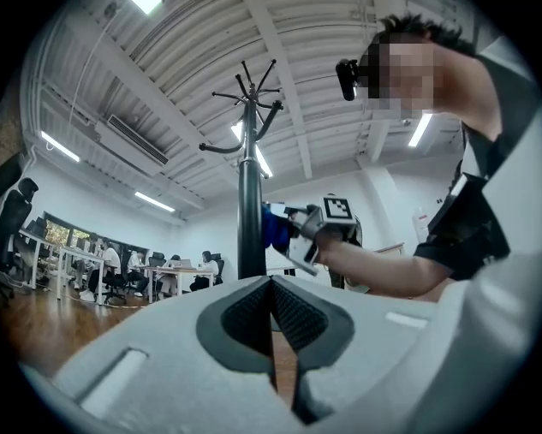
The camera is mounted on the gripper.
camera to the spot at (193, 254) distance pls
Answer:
Depth: 381.0 centimetres.
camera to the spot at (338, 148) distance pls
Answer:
Depth: 260.9 centimetres.
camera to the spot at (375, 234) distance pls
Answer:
Depth: 240.2 centimetres.
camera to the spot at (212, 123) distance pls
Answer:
Depth: 186.0 centimetres.
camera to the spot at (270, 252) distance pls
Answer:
Depth: 315.3 centimetres.
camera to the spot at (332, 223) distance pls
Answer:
Depth: 21.4 centimetres.
